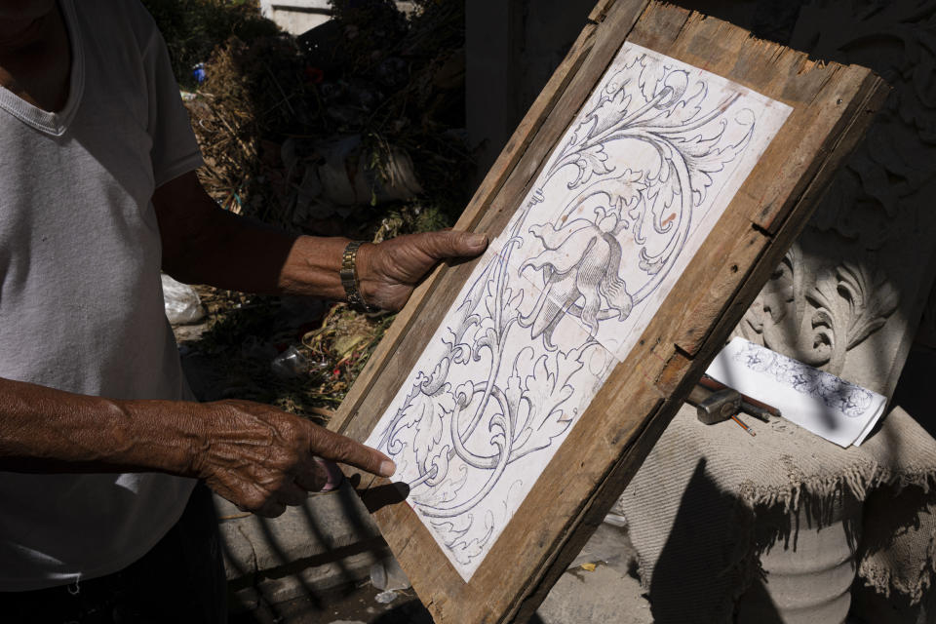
What is the Euclidean distance between the small paper sketch at (566, 289) and the gold wristwatch at (353, 278) (centimetres)? No need to be exact. Return JSON.
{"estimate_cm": 27}
What is the Euclidean distance between pixel (102, 535) and pixel (44, 369) (centimetres)? No need to be exact. Return JSON.
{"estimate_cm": 16}
What is the Euclidean distance between pixel (824, 490) and pixel (554, 364) (centimetres)? No need to be exact. Return JSON.
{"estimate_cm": 54}
Tell me which of the gold wristwatch and pixel (824, 490) sits nearer to the lens. Return JSON.
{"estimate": "gold wristwatch"}
Please report the distance between the lens and the small paper sketch at (566, 289). Answer in centimetres. No need to be exact. Return JSON.
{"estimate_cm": 83}
Compute the depth of pixel (554, 364) in camera coordinates. Answer in centimetres. No need to be exact. Return JSON.
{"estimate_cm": 81}
What depth would a depth sensor at the camera report for pixel (102, 535) (centimetres)? No need to be exact. Return JSON.
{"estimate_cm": 87}
